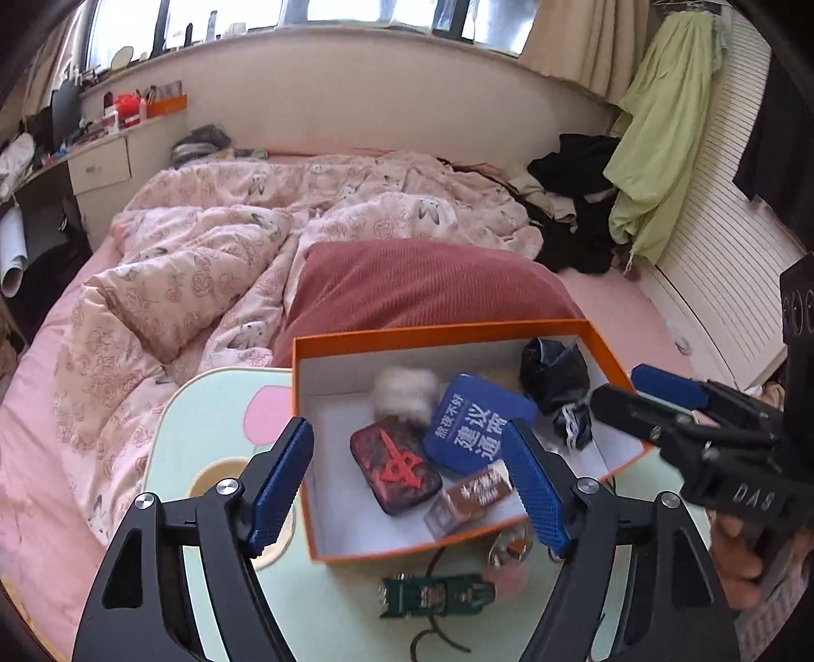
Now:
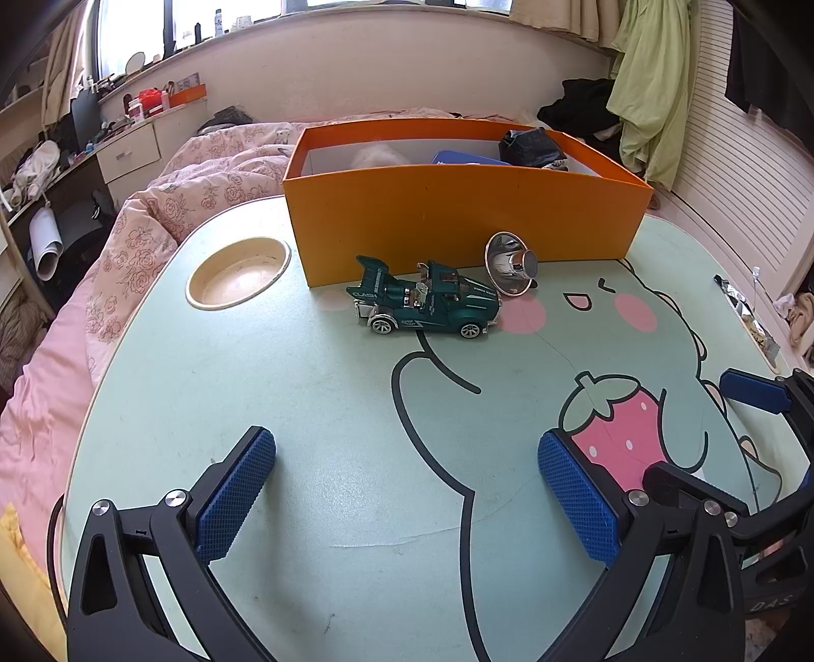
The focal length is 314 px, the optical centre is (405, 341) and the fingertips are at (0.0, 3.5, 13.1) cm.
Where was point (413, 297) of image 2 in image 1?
[428, 596]
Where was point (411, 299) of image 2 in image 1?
[426, 597]
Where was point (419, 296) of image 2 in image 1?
[433, 596]
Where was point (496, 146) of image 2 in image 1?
[518, 351]
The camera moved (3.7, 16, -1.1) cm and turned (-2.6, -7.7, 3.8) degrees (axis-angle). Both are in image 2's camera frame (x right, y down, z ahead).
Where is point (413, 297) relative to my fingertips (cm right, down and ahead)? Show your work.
Match in image 1: (428, 596)
Lens distortion: too large to triangulate
Depth by eye ≈ 14.5 cm
Right of the camera = (x - centre x) * depth / focal length = (413 - 405) * 14.5 / 314 = 0.4 cm
Down from the camera = (y - centre y) * depth / focal length = (297 - 341) * 14.5 / 314 = -2.0 cm
Offset = (right, down, depth) - fingertips = (0.4, -2.0, 14.5) - (0.0, 3.5, 13.1) = (0.4, -5.5, 1.4) cm
Would the fingertips close on that exact spot? no
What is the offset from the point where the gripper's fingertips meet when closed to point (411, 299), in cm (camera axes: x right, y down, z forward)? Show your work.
Match in image 1: (426, 597)
Lens distortion: too large to triangulate
Depth by eye ≈ 14.5 cm
Right of the camera = (x - centre x) * depth / focal length = (411 - 405) * 14.5 / 314 = 0.3 cm
Down from the camera = (y - centre y) * depth / focal length = (299 - 341) * 14.5 / 314 = -1.9 cm
Offset = (right, down, depth) - fingertips = (0.3, -1.9, 14.5) - (0.0, 3.5, 13.1) = (0.3, -5.4, 1.4) cm
Would the fingertips close on that exact spot? no
